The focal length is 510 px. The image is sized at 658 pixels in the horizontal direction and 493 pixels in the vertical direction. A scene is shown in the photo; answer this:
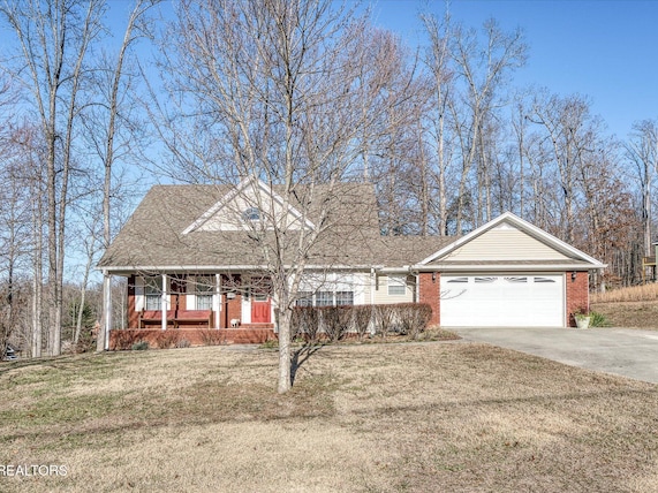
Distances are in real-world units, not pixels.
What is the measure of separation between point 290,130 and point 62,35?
45.2ft

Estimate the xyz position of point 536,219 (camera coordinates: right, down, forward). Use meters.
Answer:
(16.03, -2.10, 39.31)

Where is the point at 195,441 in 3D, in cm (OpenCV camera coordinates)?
(-157, 230, 601)

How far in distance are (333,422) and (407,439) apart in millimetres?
1161

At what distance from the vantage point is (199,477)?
4933mm

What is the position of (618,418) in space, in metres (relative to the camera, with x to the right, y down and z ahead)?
(3.73, 2.22, 6.56)

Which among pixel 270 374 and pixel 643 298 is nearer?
pixel 270 374

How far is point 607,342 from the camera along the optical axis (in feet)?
44.1

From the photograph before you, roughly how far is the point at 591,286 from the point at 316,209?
34082 mm

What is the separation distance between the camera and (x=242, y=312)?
1802 centimetres

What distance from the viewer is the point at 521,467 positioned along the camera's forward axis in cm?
506

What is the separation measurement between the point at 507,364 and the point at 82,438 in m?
7.75

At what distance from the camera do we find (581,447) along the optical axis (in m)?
5.57

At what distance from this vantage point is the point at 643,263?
1642 inches

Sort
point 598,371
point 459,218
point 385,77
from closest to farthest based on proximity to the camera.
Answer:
point 385,77 < point 598,371 < point 459,218

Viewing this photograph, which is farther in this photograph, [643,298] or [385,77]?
[643,298]

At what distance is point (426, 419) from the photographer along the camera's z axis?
6719 millimetres

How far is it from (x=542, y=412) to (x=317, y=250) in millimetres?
5408

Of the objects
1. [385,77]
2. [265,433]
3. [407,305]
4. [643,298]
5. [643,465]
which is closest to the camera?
[643,465]

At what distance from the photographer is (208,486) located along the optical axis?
4.71m

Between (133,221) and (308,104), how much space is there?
1339 cm

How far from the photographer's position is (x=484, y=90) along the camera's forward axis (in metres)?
31.0

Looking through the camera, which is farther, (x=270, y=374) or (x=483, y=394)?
(x=270, y=374)
